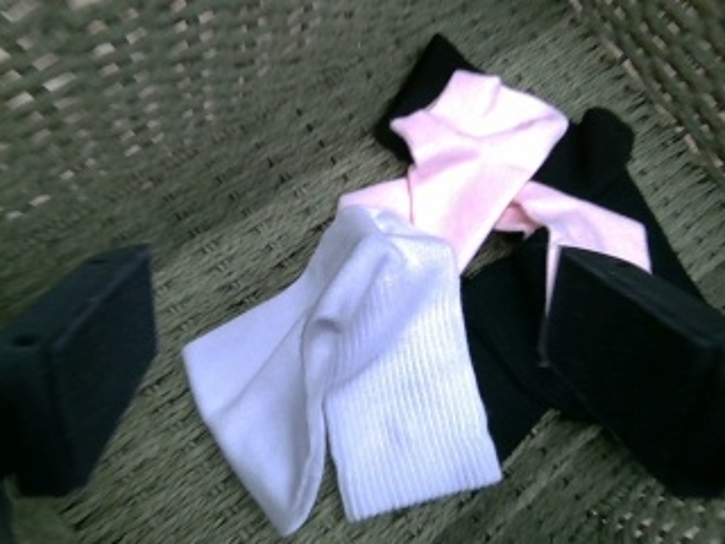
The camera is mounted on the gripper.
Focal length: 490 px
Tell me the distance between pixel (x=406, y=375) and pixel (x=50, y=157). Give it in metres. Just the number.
0.165
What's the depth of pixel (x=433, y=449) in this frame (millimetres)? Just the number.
212
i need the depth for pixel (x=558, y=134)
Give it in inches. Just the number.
10.6
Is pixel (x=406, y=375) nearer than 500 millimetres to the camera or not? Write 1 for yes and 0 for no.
1
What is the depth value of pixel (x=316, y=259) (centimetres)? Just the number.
22.6
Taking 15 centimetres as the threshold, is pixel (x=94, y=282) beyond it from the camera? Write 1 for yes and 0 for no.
0
